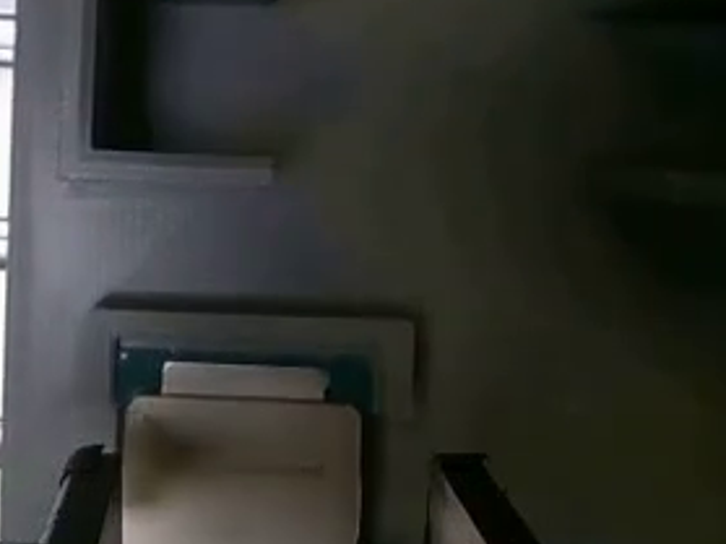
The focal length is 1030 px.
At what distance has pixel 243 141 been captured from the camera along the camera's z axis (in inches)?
7.53

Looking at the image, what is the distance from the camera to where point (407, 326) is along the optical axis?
0.19 m

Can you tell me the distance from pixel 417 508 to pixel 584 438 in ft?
0.11

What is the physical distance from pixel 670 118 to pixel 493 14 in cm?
3.9

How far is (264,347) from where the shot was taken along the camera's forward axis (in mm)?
186

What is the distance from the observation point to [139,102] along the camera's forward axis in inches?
7.36

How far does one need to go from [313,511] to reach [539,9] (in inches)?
3.99

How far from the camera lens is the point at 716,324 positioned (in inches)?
8.23

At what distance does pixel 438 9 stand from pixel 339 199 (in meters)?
0.04

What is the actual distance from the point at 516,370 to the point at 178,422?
0.07 metres

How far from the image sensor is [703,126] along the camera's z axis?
0.20 m

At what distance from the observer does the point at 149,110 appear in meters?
0.19

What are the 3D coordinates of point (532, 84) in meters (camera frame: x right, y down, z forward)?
(0.031, -0.035, 0.198)

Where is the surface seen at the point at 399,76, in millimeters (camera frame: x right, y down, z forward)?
(7, -37, 194)

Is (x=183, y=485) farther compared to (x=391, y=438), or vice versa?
(x=391, y=438)

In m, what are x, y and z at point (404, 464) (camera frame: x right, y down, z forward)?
(0.007, 0.036, 0.203)

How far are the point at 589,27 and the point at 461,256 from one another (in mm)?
49

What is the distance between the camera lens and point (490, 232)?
0.20 m

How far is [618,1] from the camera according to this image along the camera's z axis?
189mm
